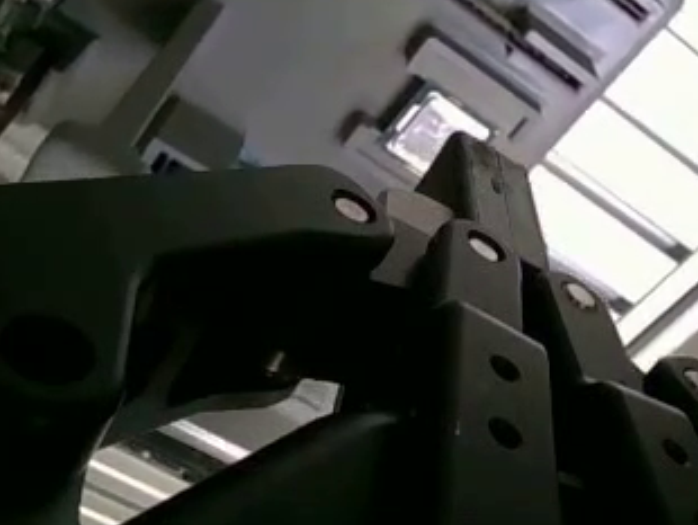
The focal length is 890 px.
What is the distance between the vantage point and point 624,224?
0.399 meters

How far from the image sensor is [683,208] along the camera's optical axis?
0.391m

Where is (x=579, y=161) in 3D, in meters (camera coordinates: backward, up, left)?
(-0.382, 0.044, -0.101)

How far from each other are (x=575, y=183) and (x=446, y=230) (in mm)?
285

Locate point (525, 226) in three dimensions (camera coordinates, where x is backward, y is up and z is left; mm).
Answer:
(-137, 6, -28)

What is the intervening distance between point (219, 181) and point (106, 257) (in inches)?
0.90

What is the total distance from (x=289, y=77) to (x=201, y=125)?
41mm

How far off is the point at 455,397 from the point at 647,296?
14.32 inches

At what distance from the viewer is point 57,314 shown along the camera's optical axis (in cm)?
7.7

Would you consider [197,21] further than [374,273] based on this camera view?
Yes

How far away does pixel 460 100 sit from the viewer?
0.355m

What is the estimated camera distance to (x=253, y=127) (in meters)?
0.380

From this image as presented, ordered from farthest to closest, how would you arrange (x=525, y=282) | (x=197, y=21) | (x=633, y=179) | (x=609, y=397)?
(x=633, y=179)
(x=197, y=21)
(x=525, y=282)
(x=609, y=397)

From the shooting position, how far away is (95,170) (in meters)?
0.241

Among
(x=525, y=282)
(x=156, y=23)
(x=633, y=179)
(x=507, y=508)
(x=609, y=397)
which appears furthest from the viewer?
(x=633, y=179)

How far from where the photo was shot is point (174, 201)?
98mm

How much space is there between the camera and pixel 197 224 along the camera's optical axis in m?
0.097

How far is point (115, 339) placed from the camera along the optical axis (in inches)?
3.05

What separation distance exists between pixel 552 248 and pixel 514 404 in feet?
1.093

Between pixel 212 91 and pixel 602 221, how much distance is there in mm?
182

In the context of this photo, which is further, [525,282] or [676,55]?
[676,55]

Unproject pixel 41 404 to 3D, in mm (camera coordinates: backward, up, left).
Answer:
(-69, -10, 23)
